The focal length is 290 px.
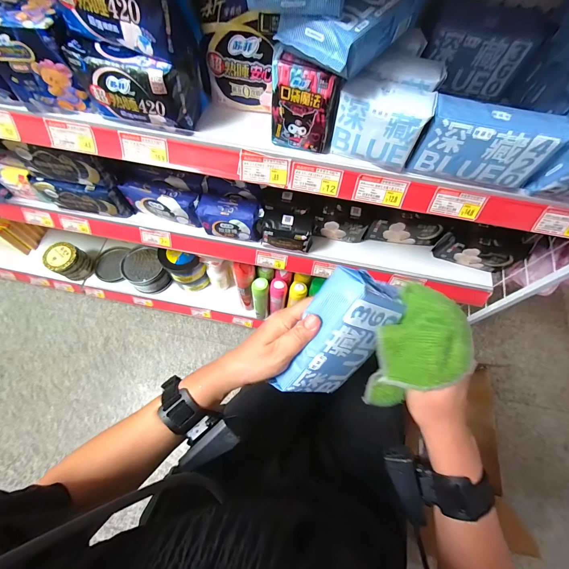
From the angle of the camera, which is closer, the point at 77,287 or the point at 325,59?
the point at 325,59

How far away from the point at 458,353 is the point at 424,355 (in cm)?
3.6

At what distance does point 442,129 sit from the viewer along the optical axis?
0.35 metres

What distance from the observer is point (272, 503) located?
0.703 ft

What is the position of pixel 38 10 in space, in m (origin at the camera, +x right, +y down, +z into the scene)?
(-0.288, -0.321, 0.340)

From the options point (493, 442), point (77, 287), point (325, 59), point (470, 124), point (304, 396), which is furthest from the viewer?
point (77, 287)

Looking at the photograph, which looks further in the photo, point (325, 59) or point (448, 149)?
point (448, 149)

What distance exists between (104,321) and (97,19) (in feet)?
3.23

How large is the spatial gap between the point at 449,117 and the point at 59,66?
0.48 m

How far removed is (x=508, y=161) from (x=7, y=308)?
4.935 feet

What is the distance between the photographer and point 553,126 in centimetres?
33.7

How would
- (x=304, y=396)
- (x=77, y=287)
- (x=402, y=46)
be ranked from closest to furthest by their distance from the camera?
(x=402, y=46) → (x=304, y=396) → (x=77, y=287)

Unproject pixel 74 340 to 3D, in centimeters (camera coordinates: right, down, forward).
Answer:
(-75.1, 19.9, 104.1)

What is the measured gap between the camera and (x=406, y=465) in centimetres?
31.3

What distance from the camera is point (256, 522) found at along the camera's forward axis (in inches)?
7.63

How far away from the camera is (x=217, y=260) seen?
0.90m

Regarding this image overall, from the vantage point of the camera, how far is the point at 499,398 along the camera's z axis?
40.75 inches

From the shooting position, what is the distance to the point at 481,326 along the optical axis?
3.726 feet

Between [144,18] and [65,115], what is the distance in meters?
0.22

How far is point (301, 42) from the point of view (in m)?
0.31

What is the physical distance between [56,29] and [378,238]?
0.61 metres

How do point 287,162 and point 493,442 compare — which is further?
point 493,442

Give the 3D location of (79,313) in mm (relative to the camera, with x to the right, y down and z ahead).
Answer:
(-767, 107, 1087)
